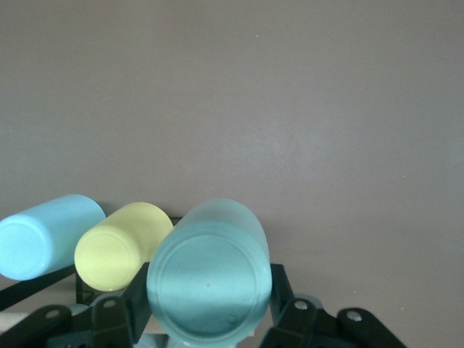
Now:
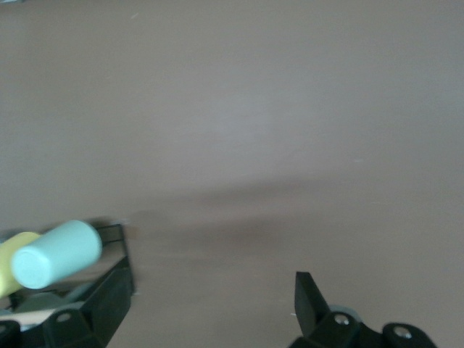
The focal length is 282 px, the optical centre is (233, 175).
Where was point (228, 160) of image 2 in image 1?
[392, 156]
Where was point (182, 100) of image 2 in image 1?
[347, 75]
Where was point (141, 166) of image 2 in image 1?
[282, 146]
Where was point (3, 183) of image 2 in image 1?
[102, 143]
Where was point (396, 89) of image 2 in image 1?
out of view
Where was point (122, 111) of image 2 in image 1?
[272, 77]
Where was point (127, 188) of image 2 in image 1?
[260, 171]
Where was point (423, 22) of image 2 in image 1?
out of view
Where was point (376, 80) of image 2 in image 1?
out of view
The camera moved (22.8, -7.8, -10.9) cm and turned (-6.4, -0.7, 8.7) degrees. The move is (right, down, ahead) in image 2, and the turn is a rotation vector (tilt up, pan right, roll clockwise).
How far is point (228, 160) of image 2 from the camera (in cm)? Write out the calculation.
In image 1: (392, 156)
Lens distortion: small
Without the rotation = (392, 156) rotated by (6.4, 0.7, -8.7) degrees = (392, 99)
Parallax in x = 392 - 228 = 164 px
Pixels from centre = 392 - 233 = 159 px
Depth = (focal length · move right - pixels from centre · move ahead) / parallax = (282 · 22.8 - 159 · (-10.9)) / 164 = (6429.6 - (-1733.1)) / 164 = 8162.7 / 164 = 49.8 cm
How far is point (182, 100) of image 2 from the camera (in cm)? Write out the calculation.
In image 1: (347, 75)
Lens distortion: small
Without the rotation = (347, 75) rotated by (6.4, 0.7, -8.7) degrees = (337, 20)
Parallax in x = 337 - 182 = 155 px
Pixels from centre = 337 - 233 = 104 px
Depth = (focal length · move right - pixels from centre · move ahead) / parallax = (282 · 22.8 - 104 · (-10.9)) / 155 = (6429.6 - (-1133.6)) / 155 = 7563.2 / 155 = 48.8 cm
